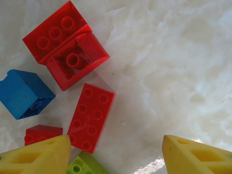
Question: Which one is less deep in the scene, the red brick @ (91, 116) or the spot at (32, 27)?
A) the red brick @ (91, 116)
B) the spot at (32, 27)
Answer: A) the red brick @ (91, 116)

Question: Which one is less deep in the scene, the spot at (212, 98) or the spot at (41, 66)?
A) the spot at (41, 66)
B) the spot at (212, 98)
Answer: B) the spot at (212, 98)

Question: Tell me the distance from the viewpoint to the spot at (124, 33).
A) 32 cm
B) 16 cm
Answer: B) 16 cm

